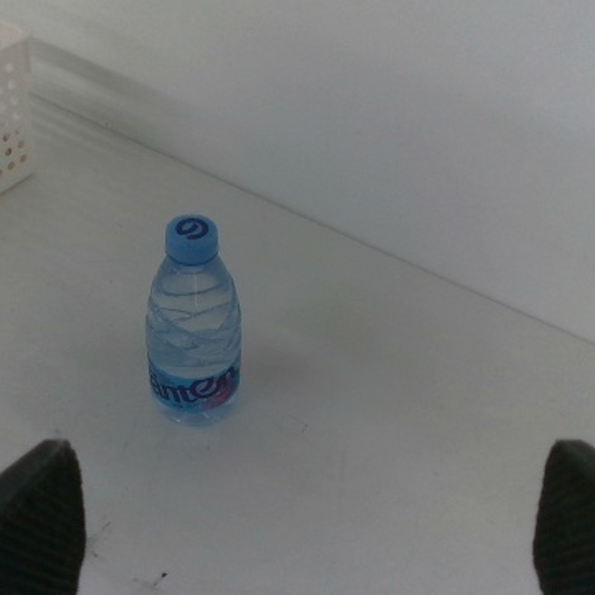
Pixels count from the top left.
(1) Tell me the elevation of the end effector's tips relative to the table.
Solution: The drop is 343 millimeters.
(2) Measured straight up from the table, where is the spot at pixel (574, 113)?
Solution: Its height is 190 millimeters.
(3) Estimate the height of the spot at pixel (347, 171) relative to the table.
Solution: Its height is 73 millimeters.
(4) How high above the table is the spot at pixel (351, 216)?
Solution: Its height is 26 millimeters.
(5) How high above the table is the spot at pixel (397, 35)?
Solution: Its height is 204 millimeters.
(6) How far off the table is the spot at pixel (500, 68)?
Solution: It's 205 millimeters up.
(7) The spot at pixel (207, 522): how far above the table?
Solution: It's 0 millimeters up.
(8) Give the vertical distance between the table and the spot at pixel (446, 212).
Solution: Its height is 71 millimeters.
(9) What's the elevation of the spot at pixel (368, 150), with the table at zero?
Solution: Its height is 100 millimeters.
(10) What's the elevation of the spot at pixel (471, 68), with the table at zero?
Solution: Its height is 198 millimeters.
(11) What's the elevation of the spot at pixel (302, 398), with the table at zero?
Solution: It's 0 millimeters up.
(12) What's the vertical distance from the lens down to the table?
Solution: It's 448 millimeters up.
